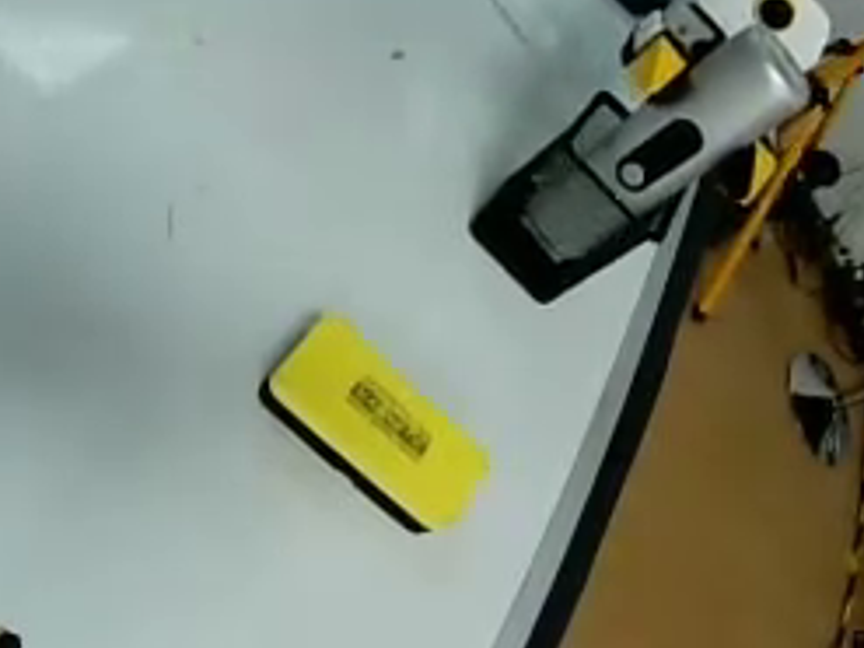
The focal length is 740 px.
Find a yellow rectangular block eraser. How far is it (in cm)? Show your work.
Pixel: (330, 390)
Opposite edges: (291, 351), (466, 507)
Size in the image = √((466 − 291)² + (507 − 351)²) = 234 px
Actual size ≈ 10.9 cm
Depth = focal length × actual size ÷ size in the image = 740 × 10.9 ÷ 234 = 34.5 cm
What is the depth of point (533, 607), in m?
0.37
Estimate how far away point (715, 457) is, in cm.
171.0
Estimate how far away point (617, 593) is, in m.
1.40
